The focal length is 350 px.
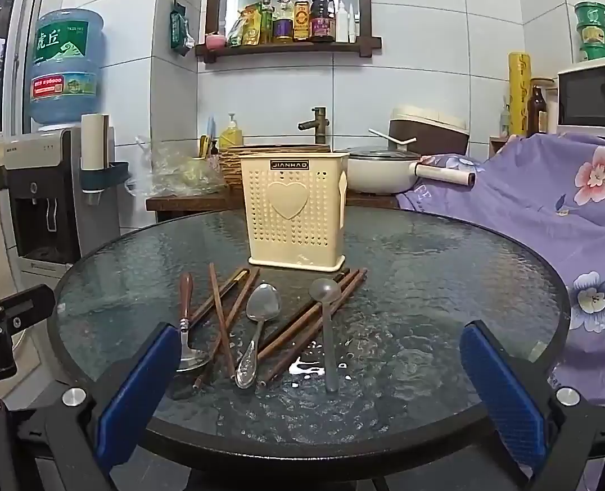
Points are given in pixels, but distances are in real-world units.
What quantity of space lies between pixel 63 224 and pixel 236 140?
771mm

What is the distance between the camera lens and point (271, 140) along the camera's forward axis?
4.609ft

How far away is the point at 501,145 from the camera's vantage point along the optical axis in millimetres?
1224

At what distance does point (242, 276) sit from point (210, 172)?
0.75 meters

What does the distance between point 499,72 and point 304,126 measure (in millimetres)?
911

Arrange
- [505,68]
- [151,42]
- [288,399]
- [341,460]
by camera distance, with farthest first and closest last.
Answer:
[505,68], [151,42], [288,399], [341,460]

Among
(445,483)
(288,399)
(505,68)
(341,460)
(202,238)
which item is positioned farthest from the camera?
(505,68)

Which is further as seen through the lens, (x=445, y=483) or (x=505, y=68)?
(x=505, y=68)

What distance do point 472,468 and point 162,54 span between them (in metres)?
1.66

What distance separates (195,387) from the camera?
244 millimetres

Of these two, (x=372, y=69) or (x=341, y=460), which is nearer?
(x=341, y=460)

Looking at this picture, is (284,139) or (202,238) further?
(284,139)

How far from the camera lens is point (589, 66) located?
65.5 centimetres

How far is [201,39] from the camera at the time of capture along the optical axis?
1.28 metres

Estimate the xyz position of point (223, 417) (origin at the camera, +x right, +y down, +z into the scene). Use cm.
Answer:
(-5.6, 12.1, 21.7)

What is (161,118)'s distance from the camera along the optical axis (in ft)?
3.60

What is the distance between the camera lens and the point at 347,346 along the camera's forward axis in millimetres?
302

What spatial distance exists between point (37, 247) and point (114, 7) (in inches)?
35.54

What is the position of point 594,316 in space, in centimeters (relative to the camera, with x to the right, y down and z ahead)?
(54.0, 14.6, 46.6)

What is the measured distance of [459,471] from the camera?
0.75m

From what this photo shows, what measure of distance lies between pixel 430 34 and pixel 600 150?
911mm

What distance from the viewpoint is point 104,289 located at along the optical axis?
0.41 metres

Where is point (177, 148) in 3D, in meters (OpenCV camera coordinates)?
(-0.488, -0.373, 1.249)
